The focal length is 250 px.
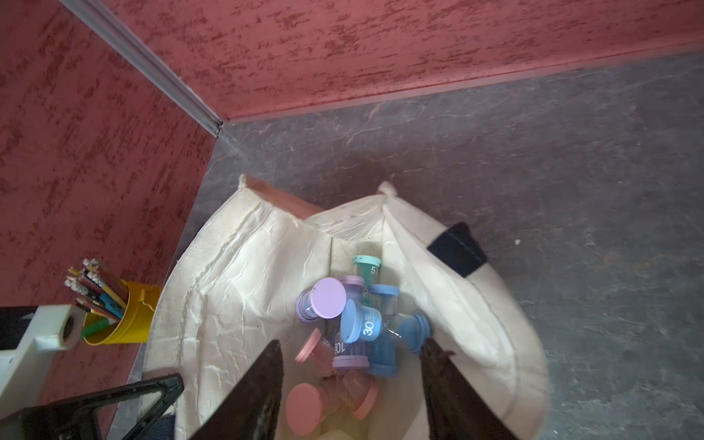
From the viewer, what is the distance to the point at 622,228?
1.025ft

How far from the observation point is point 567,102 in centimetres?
39.3

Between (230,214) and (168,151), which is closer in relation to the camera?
(230,214)

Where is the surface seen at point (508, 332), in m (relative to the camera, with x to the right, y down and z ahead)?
(0.122, 0.082, 0.187)

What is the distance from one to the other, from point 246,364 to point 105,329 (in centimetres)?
30.8

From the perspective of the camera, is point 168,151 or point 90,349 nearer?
point 90,349

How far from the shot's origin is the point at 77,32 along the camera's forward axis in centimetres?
44.6

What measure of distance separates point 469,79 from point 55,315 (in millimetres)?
626

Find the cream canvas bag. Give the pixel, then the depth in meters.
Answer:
(243, 305), 0.289 meters

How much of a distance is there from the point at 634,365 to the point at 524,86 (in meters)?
0.395

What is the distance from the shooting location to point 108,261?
48.7cm

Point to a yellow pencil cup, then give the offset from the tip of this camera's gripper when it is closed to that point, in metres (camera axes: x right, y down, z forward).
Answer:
(129, 316), offset (-0.334, 0.091, 0.280)

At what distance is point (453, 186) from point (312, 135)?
0.314 m

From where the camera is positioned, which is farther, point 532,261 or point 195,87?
point 195,87

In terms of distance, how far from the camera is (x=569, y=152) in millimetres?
365

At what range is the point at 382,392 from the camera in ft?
1.010

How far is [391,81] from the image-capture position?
1.699 feet

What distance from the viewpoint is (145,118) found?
1.807 feet

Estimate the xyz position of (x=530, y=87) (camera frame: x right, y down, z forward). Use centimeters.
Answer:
(31.3, -20.7, 42.2)

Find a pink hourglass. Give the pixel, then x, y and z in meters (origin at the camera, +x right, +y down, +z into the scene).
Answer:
(316, 404), at (-0.033, 0.186, 0.262)
